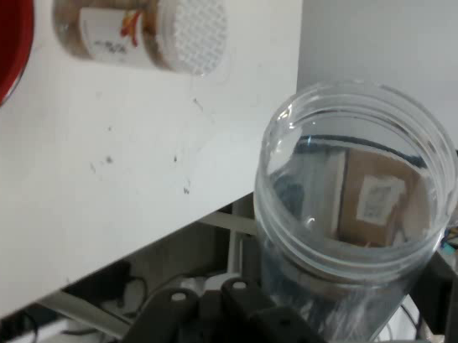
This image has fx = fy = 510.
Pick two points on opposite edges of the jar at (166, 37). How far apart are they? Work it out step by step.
Real size ≈ 13.1 cm
Edges: (58, 37), (226, 37)
Size in pixels = 226 - 58 = 168 px
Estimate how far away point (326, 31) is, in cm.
103.5
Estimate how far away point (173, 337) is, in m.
0.124
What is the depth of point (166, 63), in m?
0.363
